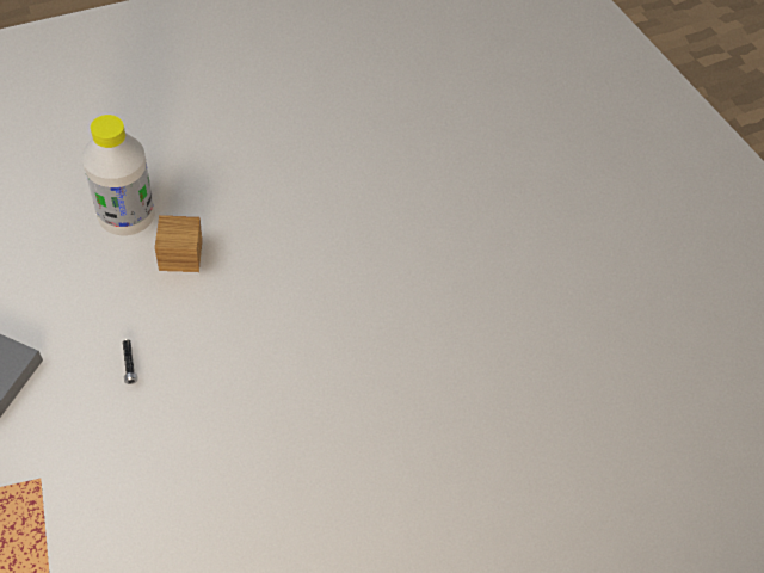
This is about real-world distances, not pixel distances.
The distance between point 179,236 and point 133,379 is 14.8 centimeters.
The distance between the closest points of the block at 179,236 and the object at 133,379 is 8.7 centimeters.
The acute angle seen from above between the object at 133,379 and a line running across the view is 75°.
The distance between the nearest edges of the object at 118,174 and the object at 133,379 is 12.9 centimeters.
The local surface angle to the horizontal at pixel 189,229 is 0°.
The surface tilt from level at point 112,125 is 0°.
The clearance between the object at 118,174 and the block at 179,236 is 2.3 centimeters.
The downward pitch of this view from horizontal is 56°.
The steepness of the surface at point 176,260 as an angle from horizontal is 90°.
